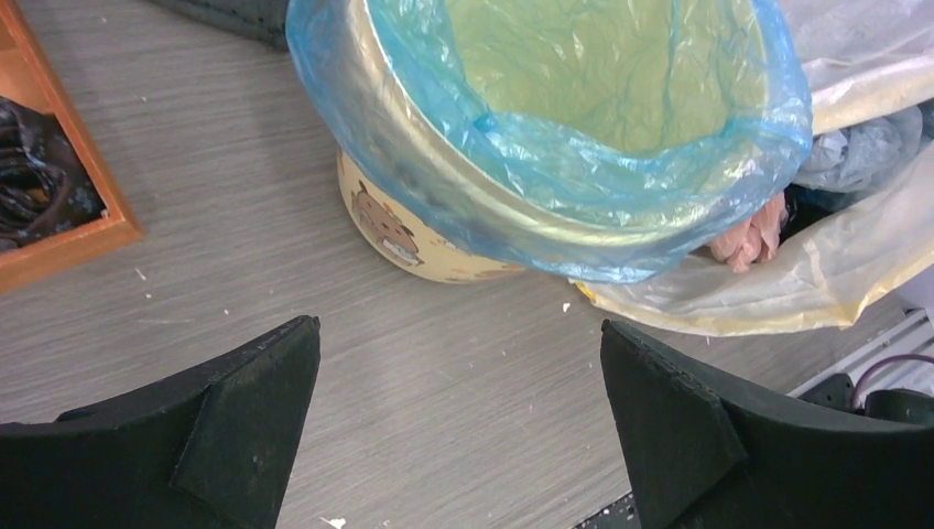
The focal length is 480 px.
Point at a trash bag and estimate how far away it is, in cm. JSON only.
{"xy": [592, 93], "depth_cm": 37.3}
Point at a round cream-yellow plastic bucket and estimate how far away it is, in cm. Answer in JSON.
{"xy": [403, 239], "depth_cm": 34.5}
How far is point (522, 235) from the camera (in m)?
0.222
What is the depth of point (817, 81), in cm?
35.7
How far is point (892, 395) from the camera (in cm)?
44.9
